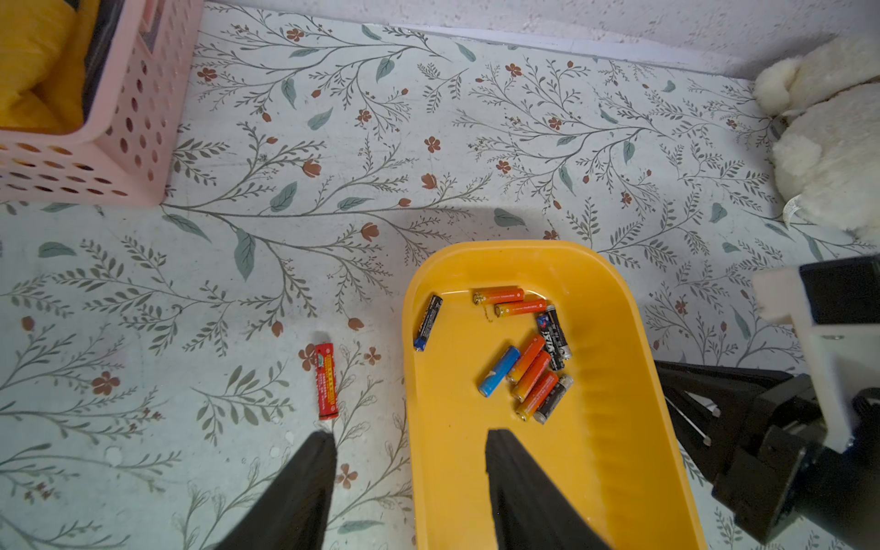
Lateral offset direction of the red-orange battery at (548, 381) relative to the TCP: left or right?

Right!

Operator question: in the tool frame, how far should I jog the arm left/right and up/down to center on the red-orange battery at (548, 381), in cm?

To line the gripper up with the red-orange battery at (548, 381) in its own frame, it should move 10.1 cm to the right and 9.3 cm down.

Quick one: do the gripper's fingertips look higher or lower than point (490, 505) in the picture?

The gripper's fingertips are higher in the picture.

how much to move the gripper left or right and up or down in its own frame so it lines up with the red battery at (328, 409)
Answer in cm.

The alignment correction needed for the red battery at (328, 409) in the gripper's own frame is 6.1 cm to the left and 8.4 cm down.

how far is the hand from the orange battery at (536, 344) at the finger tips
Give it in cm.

The fingertips are 18.2 cm from the orange battery at (536, 344).

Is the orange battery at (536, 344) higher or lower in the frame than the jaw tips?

The orange battery at (536, 344) is higher in the frame.

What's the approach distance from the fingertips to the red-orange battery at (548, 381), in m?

The red-orange battery at (548, 381) is 0.117 m ahead.

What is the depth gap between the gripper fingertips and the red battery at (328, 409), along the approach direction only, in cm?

Close to 8.4 cm.

